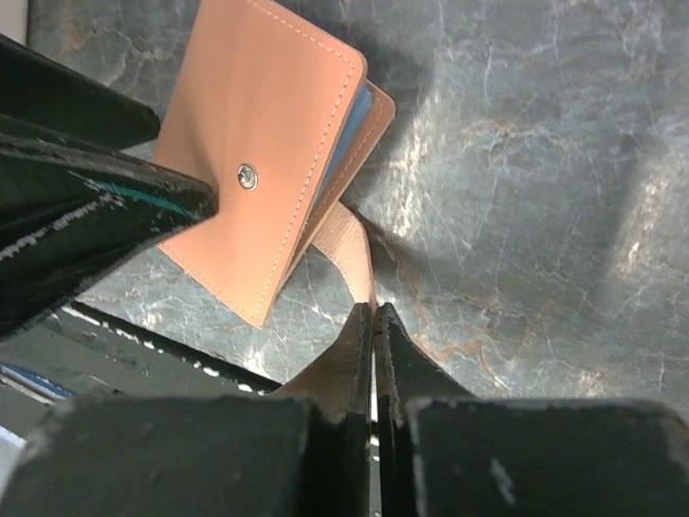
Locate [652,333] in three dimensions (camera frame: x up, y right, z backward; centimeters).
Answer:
(-2.3, 9.5, -13.5)

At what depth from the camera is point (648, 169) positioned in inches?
4.93

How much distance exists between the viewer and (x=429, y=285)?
0.17 m

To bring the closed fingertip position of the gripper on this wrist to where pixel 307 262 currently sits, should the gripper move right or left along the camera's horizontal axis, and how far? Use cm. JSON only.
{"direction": "left", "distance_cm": 2.4}

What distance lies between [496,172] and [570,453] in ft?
0.41

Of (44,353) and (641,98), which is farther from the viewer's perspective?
(44,353)

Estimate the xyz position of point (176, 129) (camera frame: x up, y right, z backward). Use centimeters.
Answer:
(4.6, -6.0, -17.2)

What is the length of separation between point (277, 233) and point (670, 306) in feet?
0.41

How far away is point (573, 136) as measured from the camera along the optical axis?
133 millimetres

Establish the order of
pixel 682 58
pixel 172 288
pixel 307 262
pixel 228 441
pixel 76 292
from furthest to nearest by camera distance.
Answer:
pixel 172 288 > pixel 307 262 > pixel 76 292 > pixel 682 58 > pixel 228 441

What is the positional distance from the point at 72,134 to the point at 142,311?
9.6 cm

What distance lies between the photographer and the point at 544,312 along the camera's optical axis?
149 millimetres

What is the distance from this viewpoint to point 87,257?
145 millimetres

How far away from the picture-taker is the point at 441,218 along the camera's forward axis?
0.518 ft

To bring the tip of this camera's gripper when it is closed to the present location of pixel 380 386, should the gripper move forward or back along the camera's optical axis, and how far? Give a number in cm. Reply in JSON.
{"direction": "back", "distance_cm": 6.4}

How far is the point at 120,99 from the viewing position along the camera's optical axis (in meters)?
0.19

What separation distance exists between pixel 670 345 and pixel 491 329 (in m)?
0.05

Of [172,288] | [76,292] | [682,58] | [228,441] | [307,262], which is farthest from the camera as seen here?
[172,288]

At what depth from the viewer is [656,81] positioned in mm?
120

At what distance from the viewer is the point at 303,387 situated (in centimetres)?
8.3

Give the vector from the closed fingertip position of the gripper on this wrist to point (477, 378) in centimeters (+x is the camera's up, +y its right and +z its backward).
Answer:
(-2.7, 3.9, -1.7)

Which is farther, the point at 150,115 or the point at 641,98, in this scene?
the point at 150,115

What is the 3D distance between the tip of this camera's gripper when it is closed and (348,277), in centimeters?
3.3

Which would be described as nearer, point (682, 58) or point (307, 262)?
point (682, 58)

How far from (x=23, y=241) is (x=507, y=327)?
14.6 cm

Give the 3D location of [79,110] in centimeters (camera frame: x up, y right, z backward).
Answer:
(5.5, -9.8, -18.0)
